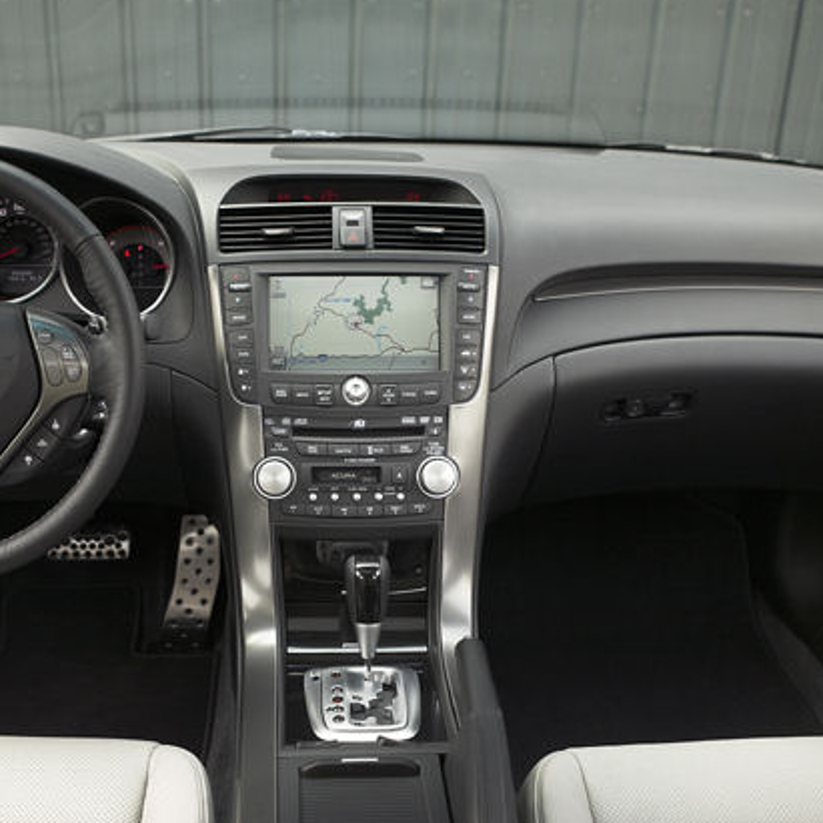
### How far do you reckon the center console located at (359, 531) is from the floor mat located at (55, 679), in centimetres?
54.1

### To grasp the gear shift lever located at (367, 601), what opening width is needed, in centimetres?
4.0

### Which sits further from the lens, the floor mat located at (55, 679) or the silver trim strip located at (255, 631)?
floor mat

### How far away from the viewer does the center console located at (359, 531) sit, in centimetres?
119.5

